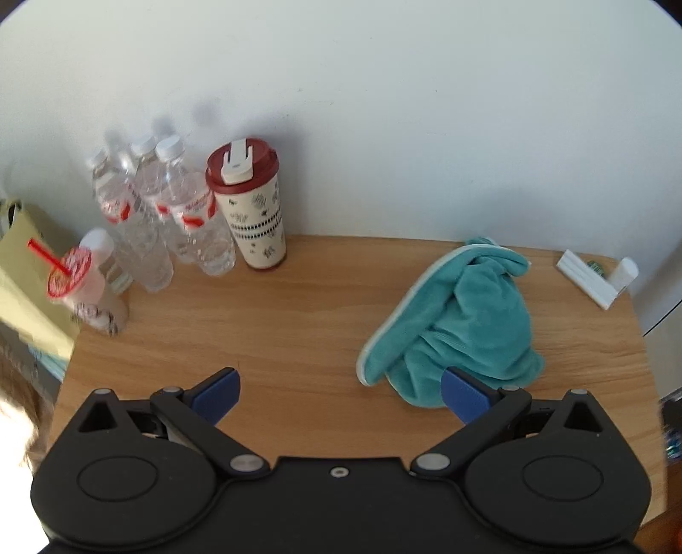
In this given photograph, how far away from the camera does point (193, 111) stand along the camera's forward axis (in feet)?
1.04

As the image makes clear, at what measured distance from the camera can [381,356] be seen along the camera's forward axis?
0.34 meters

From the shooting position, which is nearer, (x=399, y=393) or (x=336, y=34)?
(x=336, y=34)

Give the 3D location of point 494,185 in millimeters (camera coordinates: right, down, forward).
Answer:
(209, -141, 396)

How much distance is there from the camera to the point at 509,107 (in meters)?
0.29

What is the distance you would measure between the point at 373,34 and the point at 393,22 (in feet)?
0.08

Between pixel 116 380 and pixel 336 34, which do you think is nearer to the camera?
pixel 336 34

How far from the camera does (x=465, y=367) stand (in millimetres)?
326

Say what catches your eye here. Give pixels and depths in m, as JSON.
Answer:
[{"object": "crumpled teal terry towel", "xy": [469, 324], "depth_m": 0.319}, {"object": "wooden table", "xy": [277, 324], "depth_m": 0.413}]

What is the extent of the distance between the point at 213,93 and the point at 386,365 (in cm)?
37.4

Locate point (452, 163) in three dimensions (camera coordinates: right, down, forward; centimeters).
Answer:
(13.9, -15.8, 37.7)

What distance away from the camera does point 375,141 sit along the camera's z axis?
35.8cm

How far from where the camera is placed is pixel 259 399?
355mm

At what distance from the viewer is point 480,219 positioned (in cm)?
45.2

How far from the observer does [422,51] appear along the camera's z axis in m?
0.26

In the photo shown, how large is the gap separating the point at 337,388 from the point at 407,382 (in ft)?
0.27

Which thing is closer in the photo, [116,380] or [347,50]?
[347,50]

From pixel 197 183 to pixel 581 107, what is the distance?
1.602 feet
